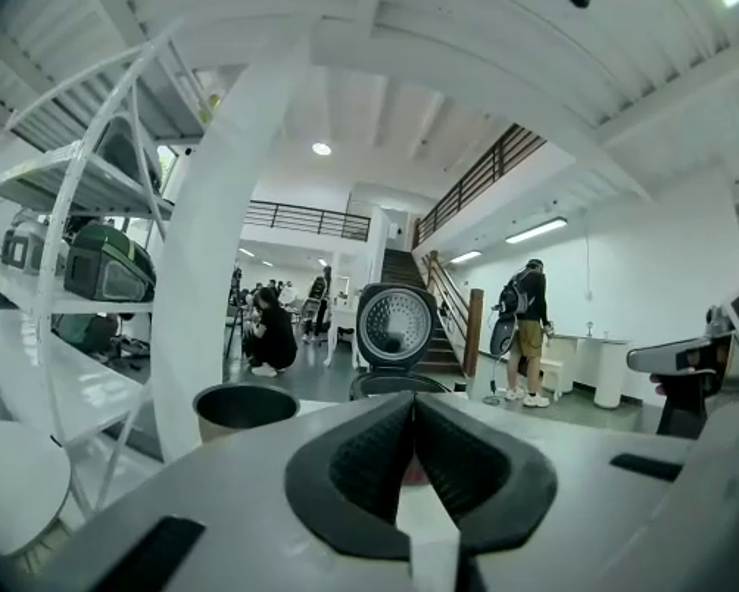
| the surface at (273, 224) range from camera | 6.077 meters |
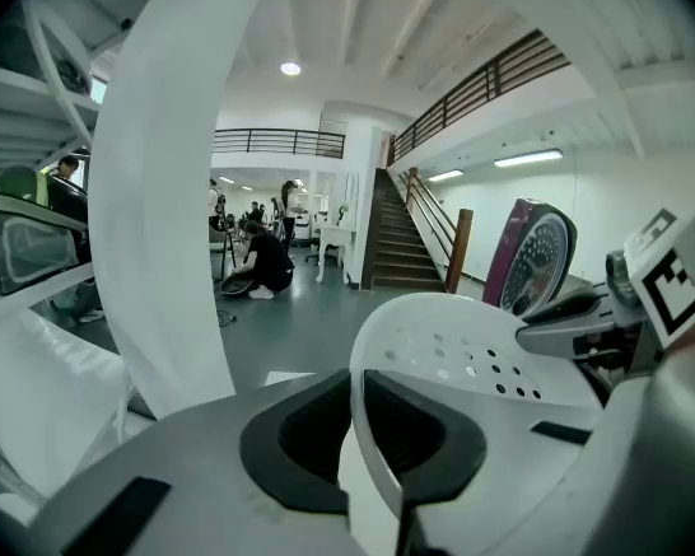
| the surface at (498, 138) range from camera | 1.949 meters |
